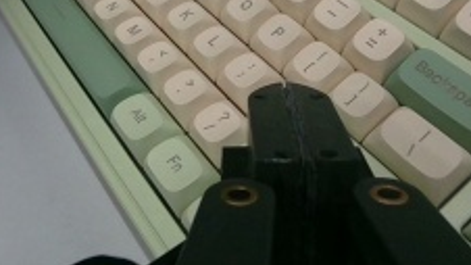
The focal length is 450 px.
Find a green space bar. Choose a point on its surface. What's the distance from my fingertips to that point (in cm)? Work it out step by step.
Where the fingertips would meet: pixel (280, 117), depth ≈ 11.2 cm
Green space bar: pixel (107, 76), depth ≈ 16.6 cm
Forward = object depth - fingertip depth = 16.6 - 11.2 = 5.4 cm
Right of the fingertips ≈ -5.9 cm
Down from the fingertips ≈ -1.2 cm
Straight-line distance = √(forward² + right² + down²) = √(5.4² + (-5.9)² + (-1.2)²) = 8.1 cm
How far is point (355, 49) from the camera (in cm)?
14.8
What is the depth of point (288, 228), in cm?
7.5
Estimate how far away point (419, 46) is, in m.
0.146
